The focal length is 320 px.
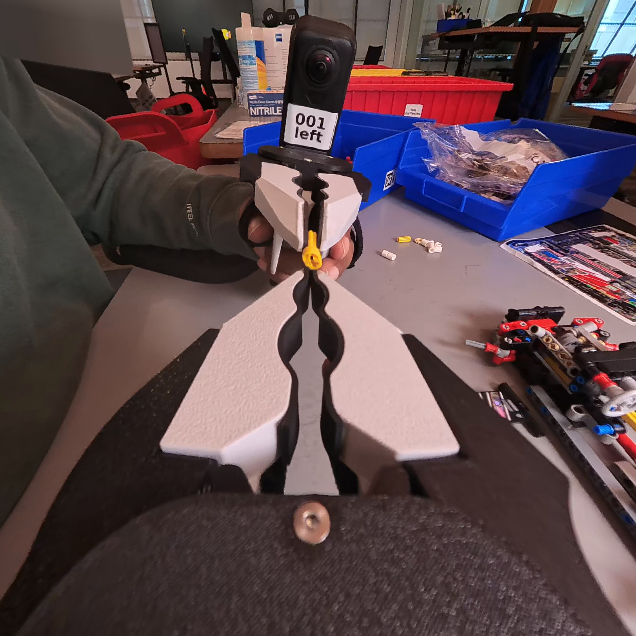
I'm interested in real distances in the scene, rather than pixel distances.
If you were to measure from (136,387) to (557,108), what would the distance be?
243.33 inches

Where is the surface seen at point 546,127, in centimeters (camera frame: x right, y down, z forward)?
(40.3, -33.9, 54.6)

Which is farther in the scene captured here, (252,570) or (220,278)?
(220,278)

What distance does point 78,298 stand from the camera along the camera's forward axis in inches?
10.77

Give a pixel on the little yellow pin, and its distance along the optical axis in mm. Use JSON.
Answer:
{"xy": [311, 254], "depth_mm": 137}

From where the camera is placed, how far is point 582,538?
0.573 feet

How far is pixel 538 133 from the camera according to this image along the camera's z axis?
51.1 centimetres

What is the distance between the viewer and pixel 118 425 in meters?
0.069

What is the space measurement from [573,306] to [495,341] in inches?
5.10

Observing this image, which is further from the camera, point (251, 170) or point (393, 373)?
point (251, 170)

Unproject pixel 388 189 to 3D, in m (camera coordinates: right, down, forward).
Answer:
(0.123, -0.227, 0.541)

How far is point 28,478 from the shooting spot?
0.188 m

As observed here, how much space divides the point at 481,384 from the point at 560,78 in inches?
254.22

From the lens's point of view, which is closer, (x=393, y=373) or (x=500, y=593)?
(x=500, y=593)

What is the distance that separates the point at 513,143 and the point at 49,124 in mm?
610

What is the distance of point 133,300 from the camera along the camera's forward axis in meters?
0.317

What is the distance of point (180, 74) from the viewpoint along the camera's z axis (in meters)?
4.233

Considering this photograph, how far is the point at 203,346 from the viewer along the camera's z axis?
0.295ft
